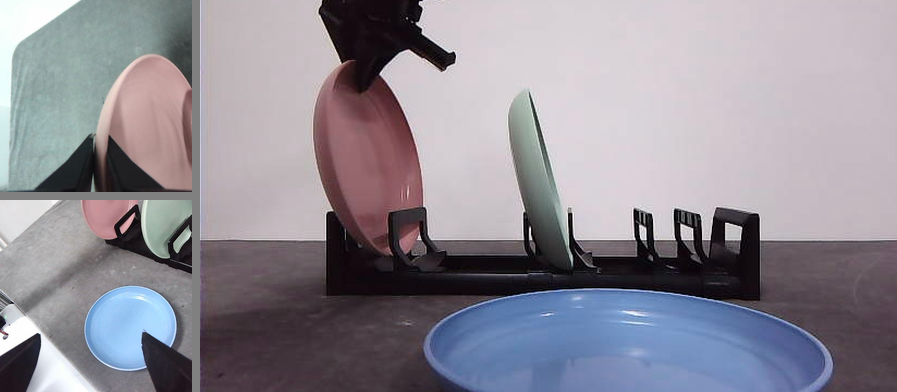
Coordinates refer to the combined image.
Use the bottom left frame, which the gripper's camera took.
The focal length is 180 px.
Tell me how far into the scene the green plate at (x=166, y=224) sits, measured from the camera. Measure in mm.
445 mm.
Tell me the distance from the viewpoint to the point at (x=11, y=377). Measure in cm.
8.5 cm.
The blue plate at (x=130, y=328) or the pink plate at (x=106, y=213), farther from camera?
The pink plate.
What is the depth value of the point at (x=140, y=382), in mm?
352 mm.
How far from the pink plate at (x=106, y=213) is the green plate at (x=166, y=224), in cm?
17.8 cm.
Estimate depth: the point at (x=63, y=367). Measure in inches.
16.6 in.
